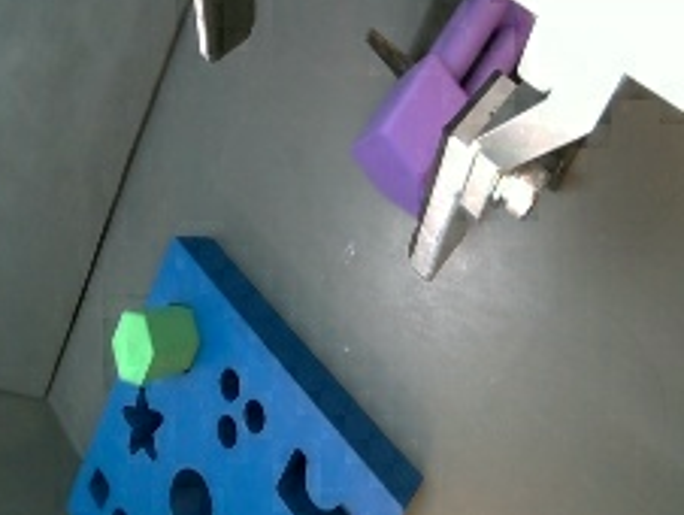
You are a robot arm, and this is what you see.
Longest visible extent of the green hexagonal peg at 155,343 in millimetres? 61 millimeters
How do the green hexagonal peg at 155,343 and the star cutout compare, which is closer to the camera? The green hexagonal peg
